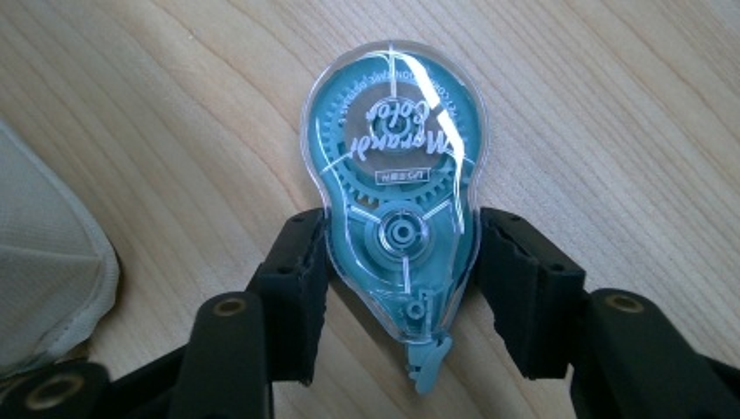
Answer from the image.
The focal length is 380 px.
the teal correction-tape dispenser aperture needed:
3.5 cm
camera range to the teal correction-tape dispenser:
8.8 cm
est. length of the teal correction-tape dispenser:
7.0 cm
